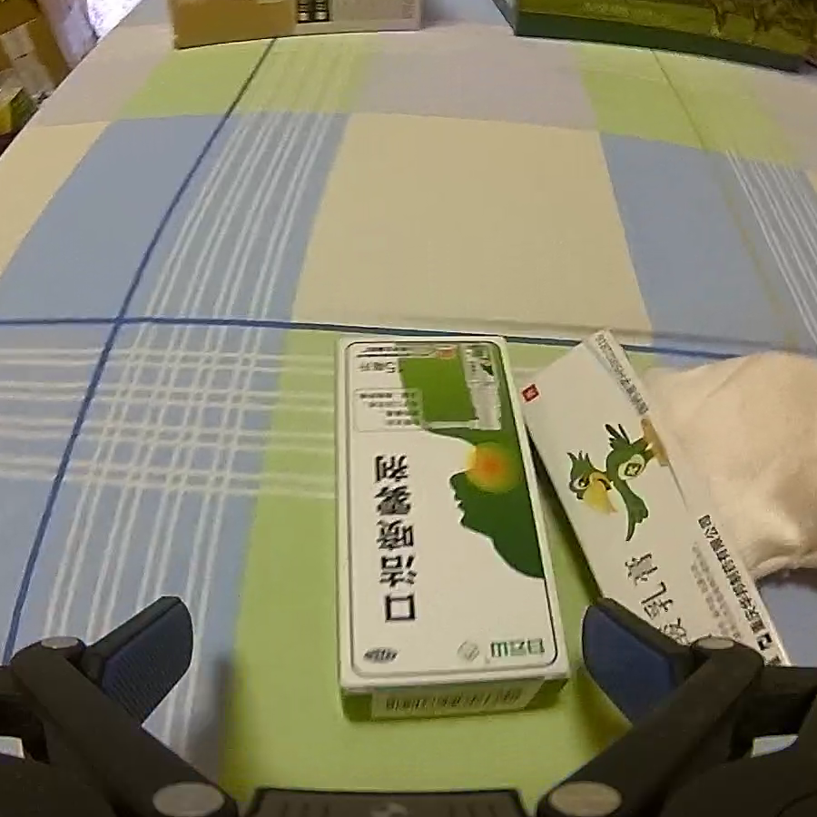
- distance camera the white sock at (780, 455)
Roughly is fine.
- 0.19 meters or so.
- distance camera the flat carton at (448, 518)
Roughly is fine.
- 0.18 meters or so.
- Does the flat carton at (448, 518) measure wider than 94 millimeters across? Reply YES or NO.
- NO
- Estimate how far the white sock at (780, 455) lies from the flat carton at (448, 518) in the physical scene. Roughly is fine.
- They're about 0.11 meters apart.
